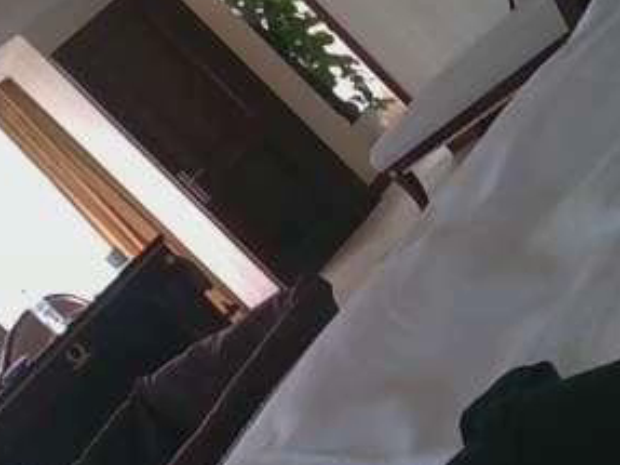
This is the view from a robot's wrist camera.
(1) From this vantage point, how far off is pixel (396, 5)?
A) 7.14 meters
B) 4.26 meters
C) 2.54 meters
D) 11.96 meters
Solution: B
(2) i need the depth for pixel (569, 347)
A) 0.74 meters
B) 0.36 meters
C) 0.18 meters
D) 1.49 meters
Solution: B
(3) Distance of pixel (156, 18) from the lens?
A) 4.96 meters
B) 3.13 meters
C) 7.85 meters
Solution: A
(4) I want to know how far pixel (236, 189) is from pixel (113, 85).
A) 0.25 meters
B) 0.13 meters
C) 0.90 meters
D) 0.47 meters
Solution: C
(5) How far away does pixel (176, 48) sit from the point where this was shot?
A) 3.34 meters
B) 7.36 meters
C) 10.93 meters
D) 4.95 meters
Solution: D
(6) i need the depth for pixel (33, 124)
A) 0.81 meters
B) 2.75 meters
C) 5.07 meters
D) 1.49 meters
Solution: C
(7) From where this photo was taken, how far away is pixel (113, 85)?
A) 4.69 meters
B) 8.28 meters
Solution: A
